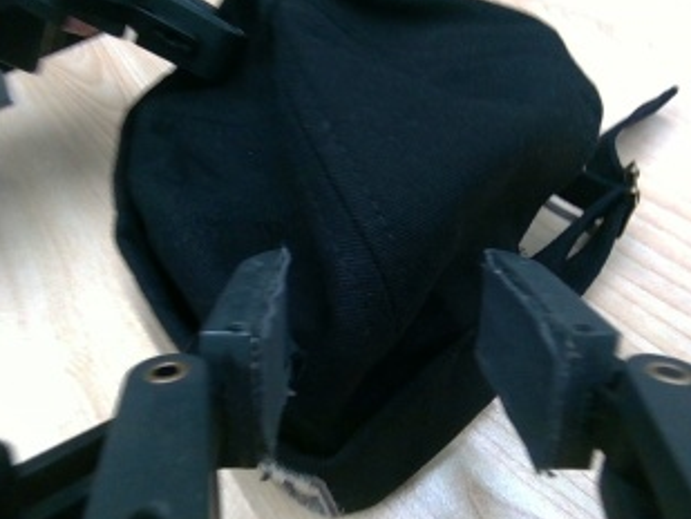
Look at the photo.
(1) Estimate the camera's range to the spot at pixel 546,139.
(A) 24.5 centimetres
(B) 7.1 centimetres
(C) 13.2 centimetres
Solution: (C) 13.2 centimetres
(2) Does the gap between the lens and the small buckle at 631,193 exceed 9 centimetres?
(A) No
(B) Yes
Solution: (B) Yes
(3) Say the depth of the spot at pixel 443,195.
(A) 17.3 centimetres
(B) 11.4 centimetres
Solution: (B) 11.4 centimetres
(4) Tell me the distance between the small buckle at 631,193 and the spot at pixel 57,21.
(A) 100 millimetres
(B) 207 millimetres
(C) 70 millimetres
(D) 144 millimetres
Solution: (B) 207 millimetres
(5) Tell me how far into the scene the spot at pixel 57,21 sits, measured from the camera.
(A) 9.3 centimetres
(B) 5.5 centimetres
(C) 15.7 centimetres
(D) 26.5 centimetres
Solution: (C) 15.7 centimetres
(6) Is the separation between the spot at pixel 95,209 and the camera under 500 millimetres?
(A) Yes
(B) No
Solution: (A) Yes
